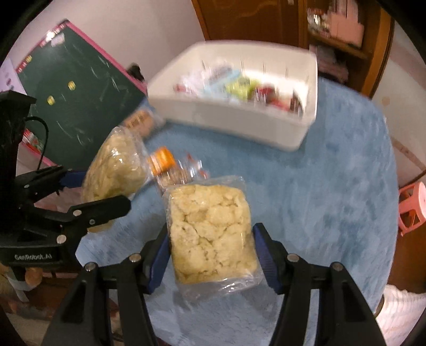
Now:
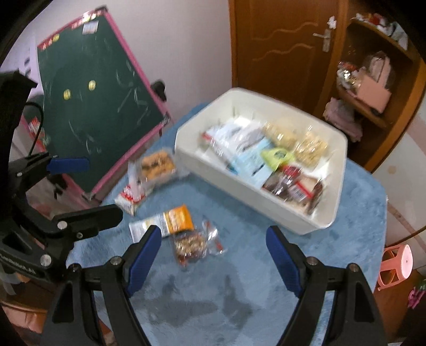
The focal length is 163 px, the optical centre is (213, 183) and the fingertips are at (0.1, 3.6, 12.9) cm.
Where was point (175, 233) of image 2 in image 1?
[158, 173]
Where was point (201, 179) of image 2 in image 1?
[178, 123]
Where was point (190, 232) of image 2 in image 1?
[172, 168]
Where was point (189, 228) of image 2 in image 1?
[171, 165]
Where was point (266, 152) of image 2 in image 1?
[236, 80]
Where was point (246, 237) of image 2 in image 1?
[230, 161]
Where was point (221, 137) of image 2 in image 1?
[192, 82]
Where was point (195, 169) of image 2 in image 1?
[169, 113]
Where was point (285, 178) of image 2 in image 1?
[259, 97]
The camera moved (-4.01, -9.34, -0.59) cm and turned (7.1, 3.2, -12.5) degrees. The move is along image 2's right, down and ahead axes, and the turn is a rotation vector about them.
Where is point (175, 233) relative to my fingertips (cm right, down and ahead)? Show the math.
Same point in image 1: (158, 173)
Lens distortion: small
Without the rotation = (158, 173) rotated by (-7.1, -3.2, 12.5) degrees = (149, 180)
Shift in y = 180 - 233 = -53 px
Pixels from centre = 180 - 183 = -3 px
Depth = (focal length * move down - pixels from centre * move ahead) / shift = (163 * (-9.34) - (-3) * (-0.59)) / (-53) = (-1522.42 - 1.77) / (-53) = -1524.19 / (-53) = 28.8 cm
Right of the camera: about -6.9 cm
Down from the camera: about 9.3 cm
Offset = (right, down, depth) - fingertips = (-6.9, 9.3, 28.8) - (0.1, 3.6, 12.9) = (-7.0, 5.7, 15.9) cm
Between the fingers? no
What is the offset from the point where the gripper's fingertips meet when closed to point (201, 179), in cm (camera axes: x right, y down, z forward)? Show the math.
Same point in image 1: (178, 123)
Lens distortion: too large to triangulate
Depth: about 34.3 cm
Right of the camera = (x - centre x) * depth / focal length = (201 - 213) * 34.3 / 163 = -2.5 cm
Down from the camera = (y - centre y) * depth / focal length = (179 - 183) * 34.3 / 163 = -0.8 cm
Offset = (right, down, depth) - fingertips = (-2.5, -0.8, 34.3) - (0.1, 3.6, 12.9) = (-2.6, -4.4, 21.4) cm
Between the fingers? no
